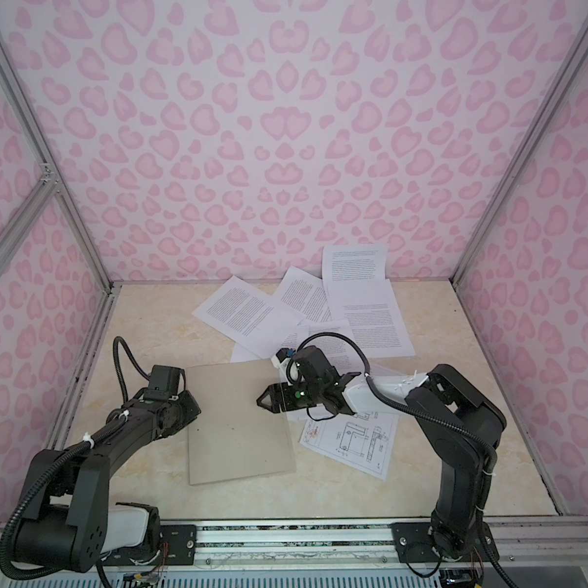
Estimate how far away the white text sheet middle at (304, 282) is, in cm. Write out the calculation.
Actual size ≈ 14.0 cm
Endpoints: (283, 277), (325, 286)
Apparent size = √((325 - 283)² + (286 - 277)²) = 43 px
Focal length ≈ 370 px
Distance from the camera = focal length × actual size / apparent size = 370 × 14.0 / 43 = 120.5 cm
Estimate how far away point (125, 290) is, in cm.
123.1
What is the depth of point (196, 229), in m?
1.110
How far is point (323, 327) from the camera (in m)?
1.110
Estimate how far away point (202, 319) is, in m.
1.137
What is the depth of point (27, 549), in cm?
41.7
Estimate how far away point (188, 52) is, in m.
0.781
